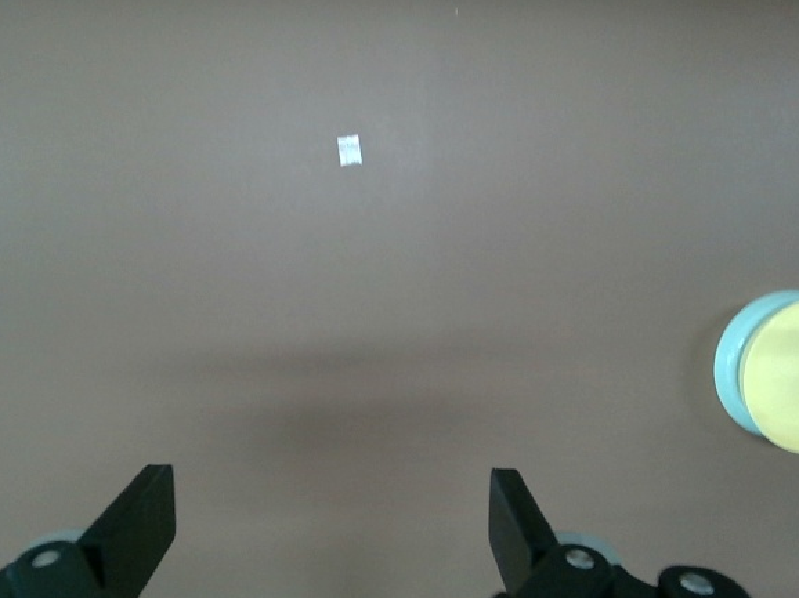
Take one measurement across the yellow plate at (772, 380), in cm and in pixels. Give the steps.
True size ≈ 14.6 cm
Edge pixels: (772, 316), (772, 441)
Apparent size = 441 - 316 = 125 px
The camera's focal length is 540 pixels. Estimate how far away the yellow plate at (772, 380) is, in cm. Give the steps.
Depth = focal length * true size / apparent size = 540 * 14.6 / 125 = 63.1 cm
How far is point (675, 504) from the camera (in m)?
0.65
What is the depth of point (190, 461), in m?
0.63
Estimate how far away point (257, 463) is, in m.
0.63
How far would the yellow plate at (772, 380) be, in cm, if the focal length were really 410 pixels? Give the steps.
Depth = focal length * true size / apparent size = 410 * 14.6 / 125 = 47.9 cm
